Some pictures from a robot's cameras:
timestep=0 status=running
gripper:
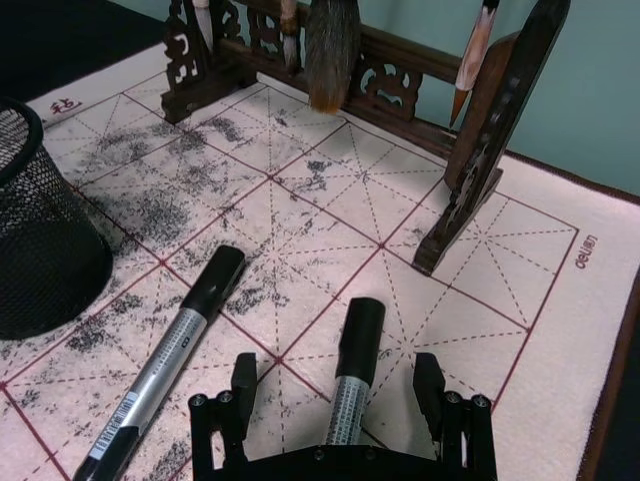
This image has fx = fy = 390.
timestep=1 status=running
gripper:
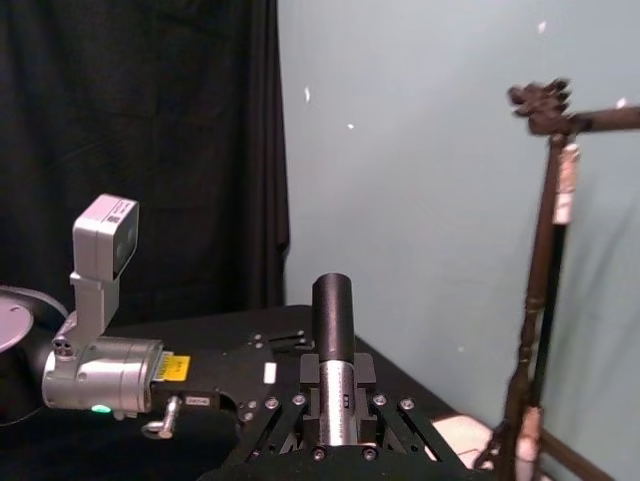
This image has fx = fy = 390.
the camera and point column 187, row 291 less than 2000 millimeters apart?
Yes

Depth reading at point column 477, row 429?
Approx. 461 millimeters

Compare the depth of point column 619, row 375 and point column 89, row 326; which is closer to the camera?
Point column 89, row 326

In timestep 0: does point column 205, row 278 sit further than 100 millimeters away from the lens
Yes

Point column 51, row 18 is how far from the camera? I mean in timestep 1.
Approx. 697 millimeters

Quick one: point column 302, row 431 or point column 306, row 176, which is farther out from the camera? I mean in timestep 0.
Point column 306, row 176

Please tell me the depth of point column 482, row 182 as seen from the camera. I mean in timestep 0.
Approx. 230 millimeters

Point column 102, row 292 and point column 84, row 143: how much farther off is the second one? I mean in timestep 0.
Approx. 89 millimeters

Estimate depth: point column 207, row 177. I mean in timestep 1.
Approx. 900 millimeters

